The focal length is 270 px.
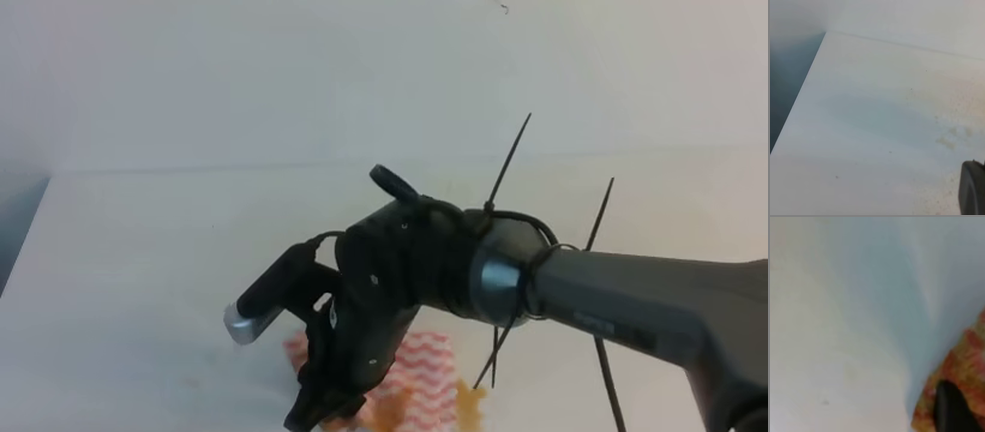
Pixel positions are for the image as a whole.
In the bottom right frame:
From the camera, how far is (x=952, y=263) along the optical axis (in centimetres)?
12.8

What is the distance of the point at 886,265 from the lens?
131 mm

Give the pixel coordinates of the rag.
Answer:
(984, 360)

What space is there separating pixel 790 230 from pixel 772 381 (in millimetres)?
76

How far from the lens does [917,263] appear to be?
130 millimetres

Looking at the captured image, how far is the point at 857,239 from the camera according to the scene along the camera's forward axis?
0.13m

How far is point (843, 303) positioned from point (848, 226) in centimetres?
3.6

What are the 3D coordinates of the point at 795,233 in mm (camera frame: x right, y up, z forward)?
(-39, 43, 131)

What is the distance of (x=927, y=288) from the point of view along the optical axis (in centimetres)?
13.1

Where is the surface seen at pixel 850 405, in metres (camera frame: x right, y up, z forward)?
(-0.014, -0.041, 0.138)

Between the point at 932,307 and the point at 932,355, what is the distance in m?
0.02

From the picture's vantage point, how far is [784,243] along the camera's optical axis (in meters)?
0.13

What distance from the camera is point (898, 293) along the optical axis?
0.432 feet

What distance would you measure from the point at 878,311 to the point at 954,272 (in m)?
0.04

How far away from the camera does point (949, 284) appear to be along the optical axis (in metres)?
0.13
